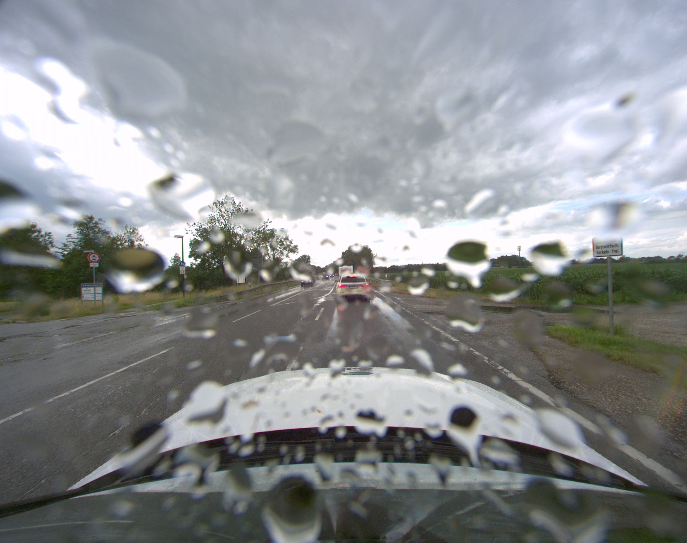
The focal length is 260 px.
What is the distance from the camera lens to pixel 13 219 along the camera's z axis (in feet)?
111

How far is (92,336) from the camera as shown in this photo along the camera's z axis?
774cm

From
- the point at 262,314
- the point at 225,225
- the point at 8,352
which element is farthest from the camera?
the point at 225,225

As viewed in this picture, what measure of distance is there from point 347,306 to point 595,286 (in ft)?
48.2

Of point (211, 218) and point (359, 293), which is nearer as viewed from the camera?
point (359, 293)

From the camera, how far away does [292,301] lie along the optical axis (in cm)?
1493

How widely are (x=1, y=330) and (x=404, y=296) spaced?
17.9 meters

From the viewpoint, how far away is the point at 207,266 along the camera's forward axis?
170ft

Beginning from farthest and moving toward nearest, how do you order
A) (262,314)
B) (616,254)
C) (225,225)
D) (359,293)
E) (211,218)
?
(211,218) → (225,225) → (359,293) → (262,314) → (616,254)

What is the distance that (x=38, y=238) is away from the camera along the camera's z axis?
3604 cm

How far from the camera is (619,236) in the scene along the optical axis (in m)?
5.35

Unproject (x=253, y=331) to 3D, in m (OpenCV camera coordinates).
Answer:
(-2.57, 1.64, 6.98)

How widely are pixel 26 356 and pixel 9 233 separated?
46293 mm

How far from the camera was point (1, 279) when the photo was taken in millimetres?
36321

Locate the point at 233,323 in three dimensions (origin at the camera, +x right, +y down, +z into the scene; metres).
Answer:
(-3.72, 1.71, 8.37)

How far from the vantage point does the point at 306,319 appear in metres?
8.48

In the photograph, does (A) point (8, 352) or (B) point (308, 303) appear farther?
(B) point (308, 303)

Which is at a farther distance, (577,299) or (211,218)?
(211,218)

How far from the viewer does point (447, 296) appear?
17002mm

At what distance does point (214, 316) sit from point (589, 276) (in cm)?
1995

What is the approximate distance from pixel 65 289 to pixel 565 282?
164 feet

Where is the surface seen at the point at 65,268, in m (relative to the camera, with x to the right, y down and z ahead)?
(-34.49, -0.17, 31.37)

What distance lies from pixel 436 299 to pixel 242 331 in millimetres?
10975
